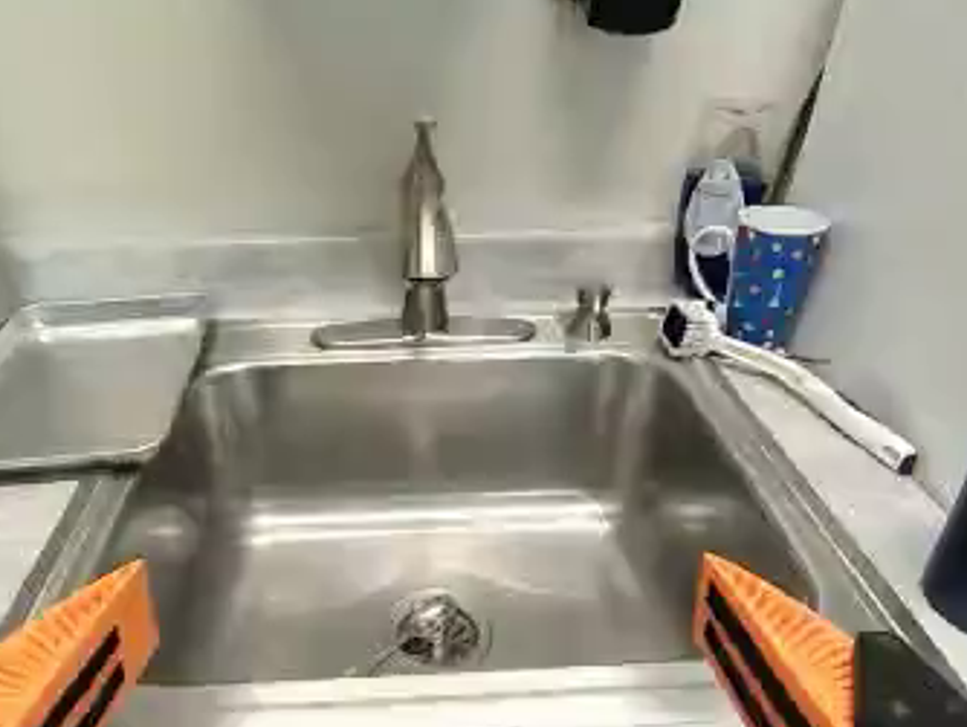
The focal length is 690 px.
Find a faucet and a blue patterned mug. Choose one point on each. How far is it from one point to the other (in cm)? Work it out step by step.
Faucet: pixel (427, 227), depth ≈ 55.3 cm
Blue patterned mug: pixel (780, 236), depth ≈ 68.5 cm
Difference in the image plane ≈ 35.3 cm
Depth difference = 68.5 - 55.3 = 13.2 cm
Straight-line distance = √(difference in the image plane² + depth difference²) = √(35.3² + 13.2²) = 37.7 cm
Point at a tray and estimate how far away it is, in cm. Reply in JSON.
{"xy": [79, 380], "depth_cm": 74.2}
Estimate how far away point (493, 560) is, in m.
0.800
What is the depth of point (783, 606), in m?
0.150
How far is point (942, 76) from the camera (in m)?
0.555
